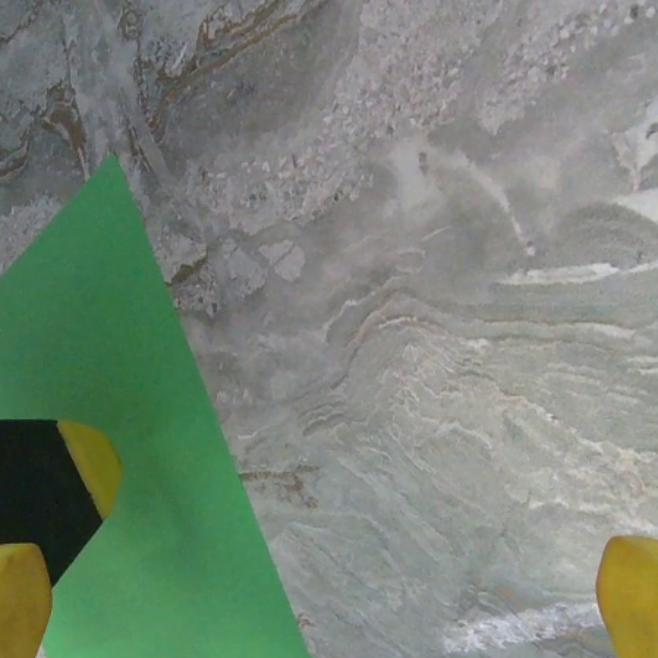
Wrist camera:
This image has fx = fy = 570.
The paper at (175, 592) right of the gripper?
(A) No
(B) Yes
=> A
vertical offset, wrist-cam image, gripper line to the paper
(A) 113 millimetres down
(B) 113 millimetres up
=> A
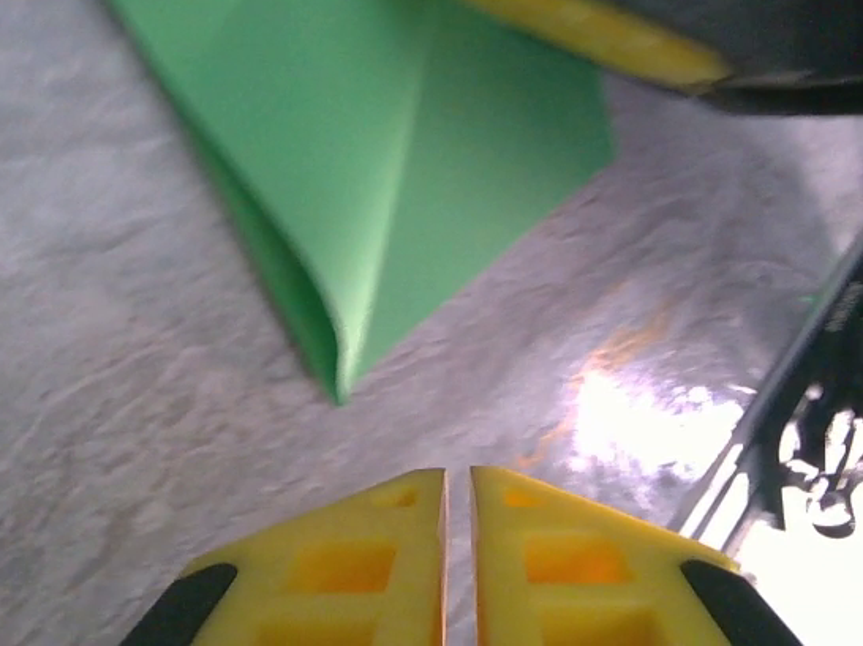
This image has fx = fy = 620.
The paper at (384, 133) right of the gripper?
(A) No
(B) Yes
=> A
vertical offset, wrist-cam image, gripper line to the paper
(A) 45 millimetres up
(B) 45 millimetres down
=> A
